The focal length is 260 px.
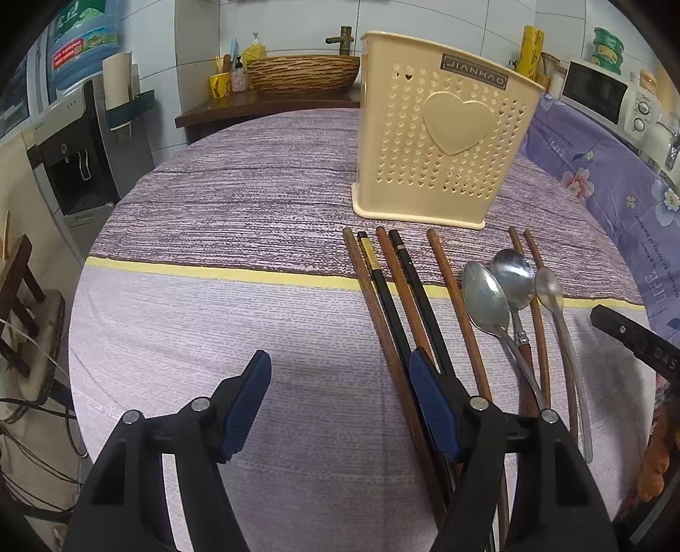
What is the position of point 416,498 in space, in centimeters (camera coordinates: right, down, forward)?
(3.6, 10.3, 9.1)

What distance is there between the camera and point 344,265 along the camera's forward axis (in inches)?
7.27

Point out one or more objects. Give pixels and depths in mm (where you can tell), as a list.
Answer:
- wooden chair (17, 297)
- purple striped tablecloth (238, 212): 219 mm
- woven bowl (302, 74): 563 mm
- cream perforated utensil basket (442, 145): 164 mm
- water dispenser (72, 140)

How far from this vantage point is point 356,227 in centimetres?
21.2

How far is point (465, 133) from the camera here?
0.504ft

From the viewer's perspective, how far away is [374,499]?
0.299 feet

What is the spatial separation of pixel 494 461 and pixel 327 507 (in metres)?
0.084

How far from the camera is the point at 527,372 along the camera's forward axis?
125 millimetres

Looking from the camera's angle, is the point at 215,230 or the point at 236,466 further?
the point at 215,230

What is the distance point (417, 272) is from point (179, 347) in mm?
169

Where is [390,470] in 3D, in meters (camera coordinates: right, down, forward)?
(0.024, 0.089, 0.101)

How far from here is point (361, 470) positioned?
0.331 ft

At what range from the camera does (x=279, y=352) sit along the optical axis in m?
0.139

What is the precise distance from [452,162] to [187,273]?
221mm

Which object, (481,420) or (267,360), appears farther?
(267,360)

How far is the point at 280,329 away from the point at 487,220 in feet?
0.766

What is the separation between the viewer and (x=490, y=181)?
7.38 inches

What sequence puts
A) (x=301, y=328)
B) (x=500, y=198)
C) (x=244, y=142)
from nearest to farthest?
(x=301, y=328), (x=500, y=198), (x=244, y=142)
